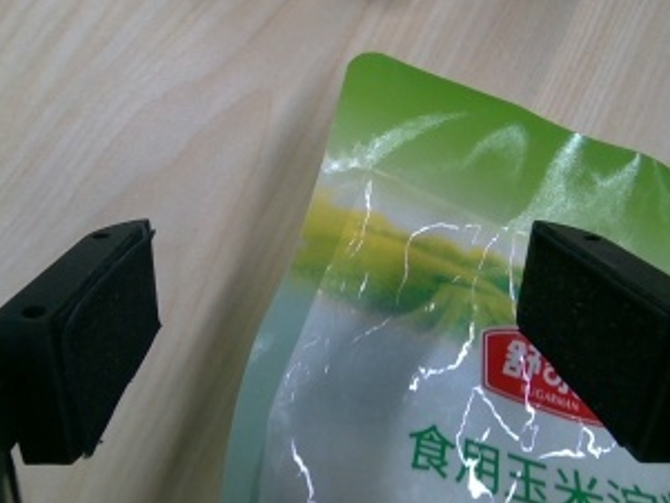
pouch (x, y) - (459, 348)
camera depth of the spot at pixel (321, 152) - 5.9 inches
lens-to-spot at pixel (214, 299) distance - 5.2 inches
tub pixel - not found
